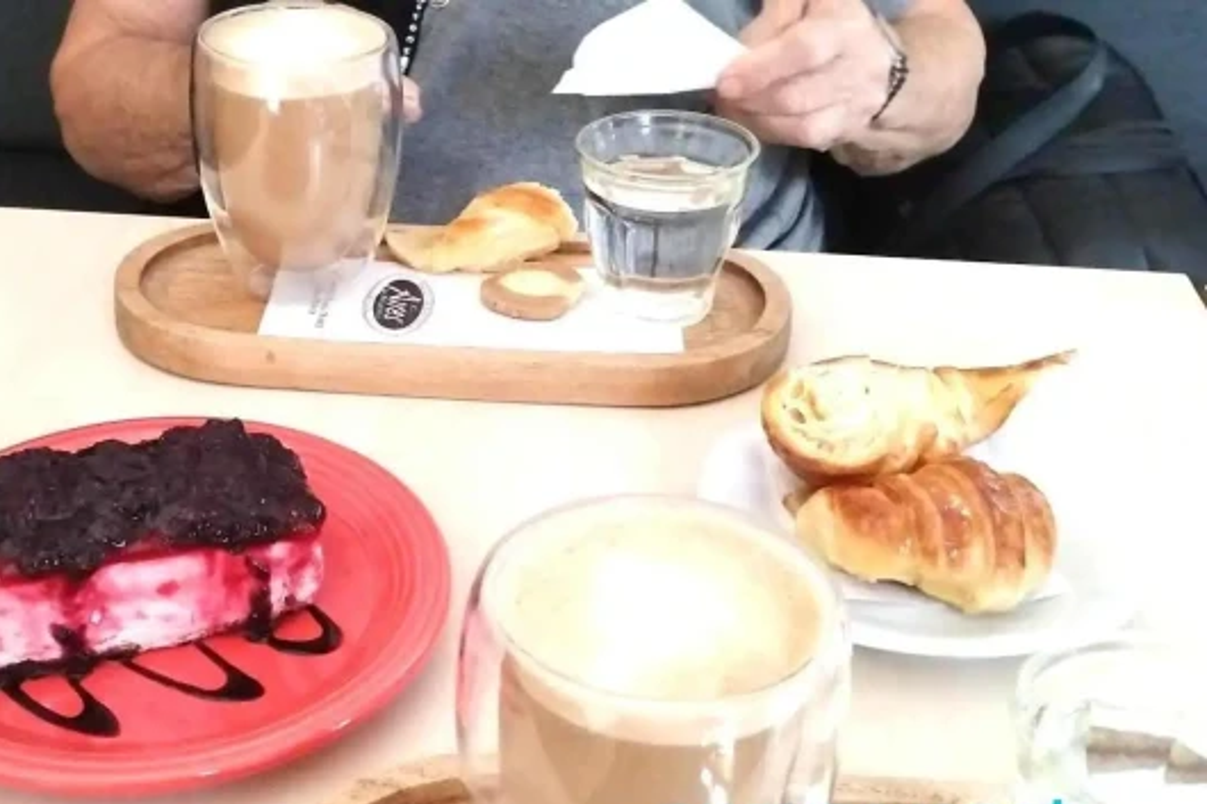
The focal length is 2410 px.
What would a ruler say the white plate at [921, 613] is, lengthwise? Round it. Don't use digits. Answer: Fifteen centimetres
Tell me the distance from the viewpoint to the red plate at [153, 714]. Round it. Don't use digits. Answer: Seventy-six centimetres
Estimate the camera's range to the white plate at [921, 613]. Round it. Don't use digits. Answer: Seventy-nine centimetres
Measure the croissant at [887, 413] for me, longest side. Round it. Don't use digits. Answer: Eleven centimetres
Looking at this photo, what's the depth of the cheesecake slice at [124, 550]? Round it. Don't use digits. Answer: Seventy-six centimetres
